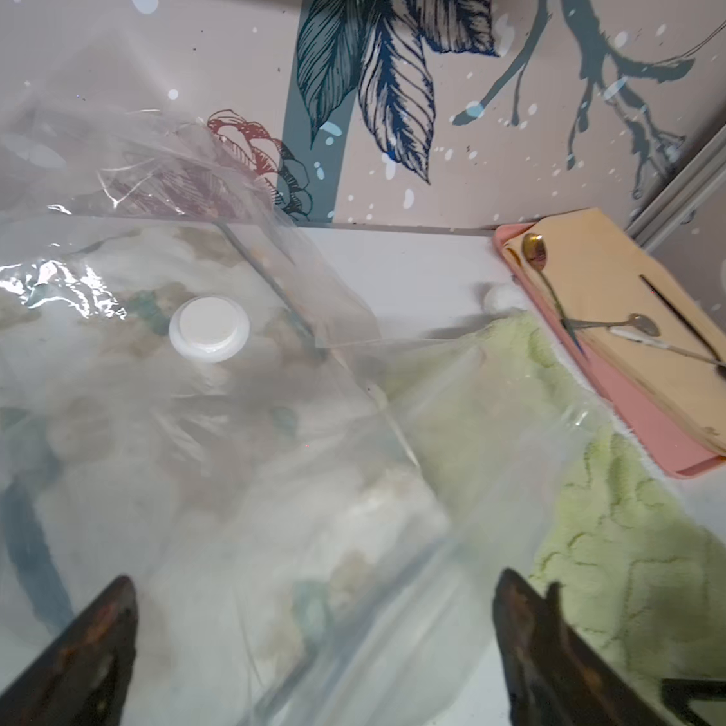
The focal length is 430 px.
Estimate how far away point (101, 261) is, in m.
0.341
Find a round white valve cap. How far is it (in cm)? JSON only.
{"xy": [209, 329], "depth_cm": 32.2}
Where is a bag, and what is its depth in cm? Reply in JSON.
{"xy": [163, 449], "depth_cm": 26.4}
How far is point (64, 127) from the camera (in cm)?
47.3
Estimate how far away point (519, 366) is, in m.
0.475
